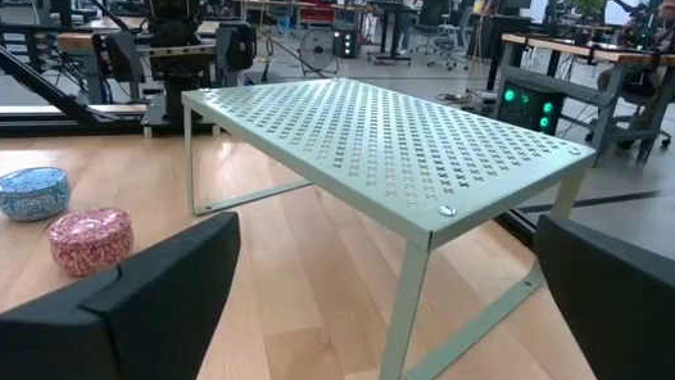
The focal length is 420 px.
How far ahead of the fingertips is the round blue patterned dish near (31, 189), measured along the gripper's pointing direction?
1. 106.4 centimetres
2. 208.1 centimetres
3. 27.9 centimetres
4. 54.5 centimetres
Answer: 3. 27.9 centimetres
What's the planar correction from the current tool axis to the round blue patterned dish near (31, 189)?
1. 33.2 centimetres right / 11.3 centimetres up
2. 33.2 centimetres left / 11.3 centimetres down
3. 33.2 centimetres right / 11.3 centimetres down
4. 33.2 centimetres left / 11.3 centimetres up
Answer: 2. 33.2 centimetres left / 11.3 centimetres down
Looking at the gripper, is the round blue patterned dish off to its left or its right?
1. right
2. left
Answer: 2. left
